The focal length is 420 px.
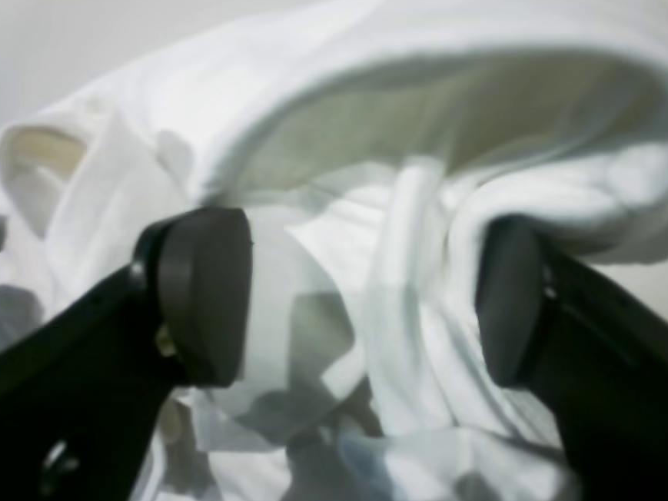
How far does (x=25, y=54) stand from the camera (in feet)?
0.751

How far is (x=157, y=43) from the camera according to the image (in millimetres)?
171

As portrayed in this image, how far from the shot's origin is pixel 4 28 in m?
0.242

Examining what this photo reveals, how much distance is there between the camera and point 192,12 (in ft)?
0.525

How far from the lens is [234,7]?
0.148m

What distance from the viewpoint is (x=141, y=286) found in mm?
75

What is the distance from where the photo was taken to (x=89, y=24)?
19.7 cm

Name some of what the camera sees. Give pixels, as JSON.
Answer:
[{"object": "shirt", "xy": [412, 238]}]
